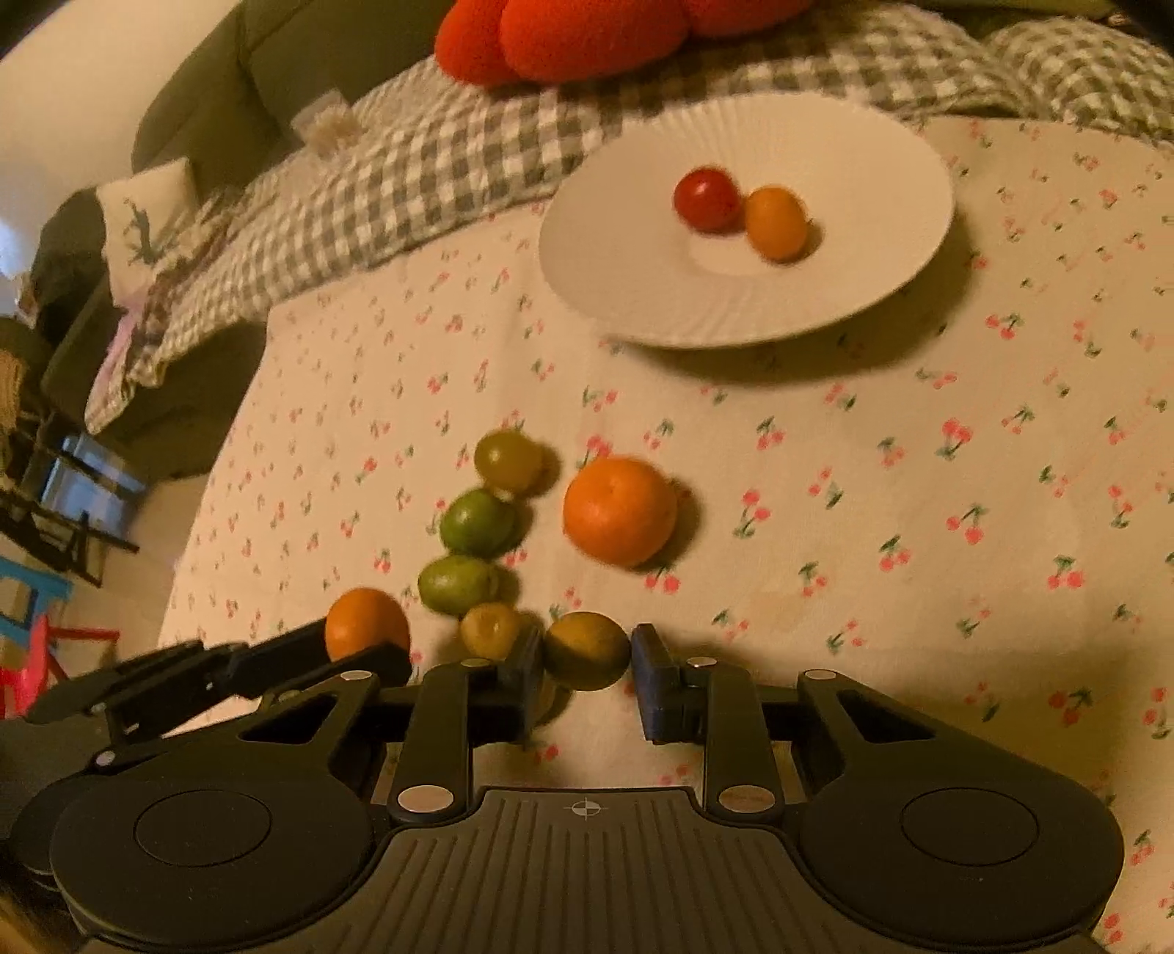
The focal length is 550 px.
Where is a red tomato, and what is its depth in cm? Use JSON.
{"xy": [706, 200], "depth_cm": 24.4}
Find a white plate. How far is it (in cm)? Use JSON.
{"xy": [624, 243], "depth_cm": 26.9}
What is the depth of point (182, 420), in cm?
81.4
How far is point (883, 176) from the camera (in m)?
0.206
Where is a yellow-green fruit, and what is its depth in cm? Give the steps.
Position in the image: (588, 650)
Edges: (587, 612), (587, 691)
Size in the image = 691 - 612 = 79 px
Physical size ≈ 2.0 cm
Distance from the camera = focal length · physical size / size in the image = 550 · 2.0 / 79 = 13.9 cm
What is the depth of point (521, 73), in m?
0.289
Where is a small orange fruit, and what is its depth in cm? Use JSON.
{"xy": [776, 224], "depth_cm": 21.9}
